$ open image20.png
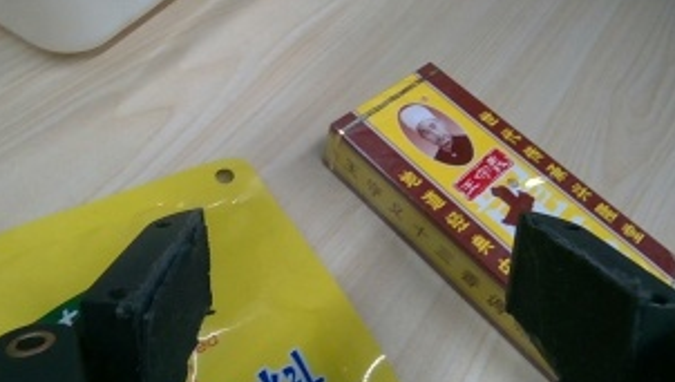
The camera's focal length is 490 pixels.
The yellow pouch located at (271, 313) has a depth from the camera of 0.142 meters.
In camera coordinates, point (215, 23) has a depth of 0.234 meters.
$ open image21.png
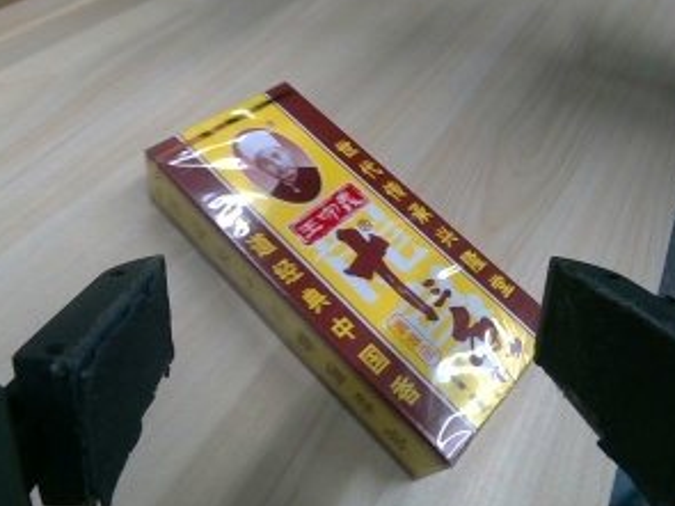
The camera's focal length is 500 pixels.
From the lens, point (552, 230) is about 0.205 meters away.
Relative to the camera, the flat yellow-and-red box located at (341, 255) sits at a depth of 0.142 meters.
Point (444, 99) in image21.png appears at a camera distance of 0.231 meters.
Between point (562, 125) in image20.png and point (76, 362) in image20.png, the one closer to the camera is point (76, 362) in image20.png.
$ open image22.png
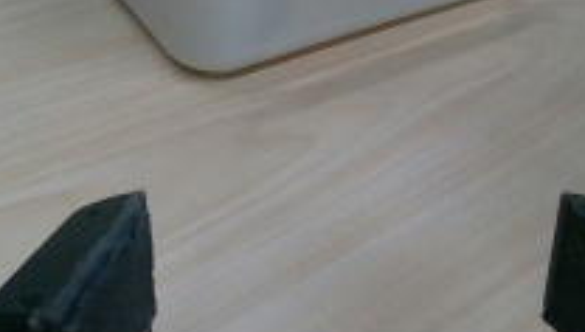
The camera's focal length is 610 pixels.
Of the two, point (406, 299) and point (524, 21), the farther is point (524, 21).
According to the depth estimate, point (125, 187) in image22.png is 0.208 meters from the camera.
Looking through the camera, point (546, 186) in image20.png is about 0.179 meters away.
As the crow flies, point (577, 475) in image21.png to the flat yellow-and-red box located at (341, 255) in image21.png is 0.099 meters.
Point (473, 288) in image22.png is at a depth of 0.200 meters.
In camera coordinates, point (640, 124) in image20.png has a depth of 0.244 meters.
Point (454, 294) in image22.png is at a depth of 0.197 meters.
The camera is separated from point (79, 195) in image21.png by 0.157 meters.
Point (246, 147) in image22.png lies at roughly 0.228 meters from the camera.
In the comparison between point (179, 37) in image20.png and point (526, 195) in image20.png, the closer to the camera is point (526, 195) in image20.png.
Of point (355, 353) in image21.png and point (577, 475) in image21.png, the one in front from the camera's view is point (355, 353) in image21.png.
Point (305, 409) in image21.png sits 0.142 meters from the camera.
